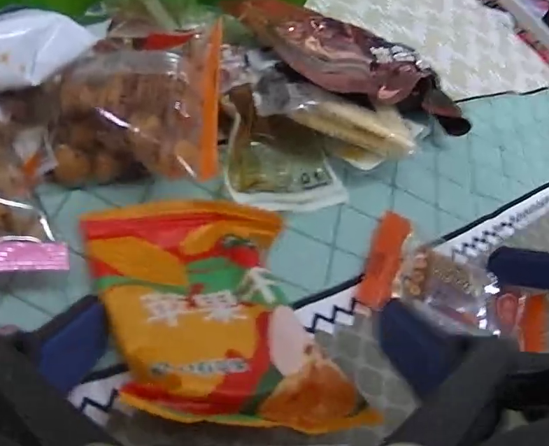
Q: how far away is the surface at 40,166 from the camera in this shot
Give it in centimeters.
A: 17.1 centimeters.
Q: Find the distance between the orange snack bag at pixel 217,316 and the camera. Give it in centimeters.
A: 15.0 centimeters.
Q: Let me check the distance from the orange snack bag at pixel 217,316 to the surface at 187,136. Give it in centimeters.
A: 5.8 centimeters.
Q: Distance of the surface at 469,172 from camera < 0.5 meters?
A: Yes.
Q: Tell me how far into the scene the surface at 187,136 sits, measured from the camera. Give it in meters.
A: 0.164 meters.
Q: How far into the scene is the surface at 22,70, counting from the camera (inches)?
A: 6.4 inches.
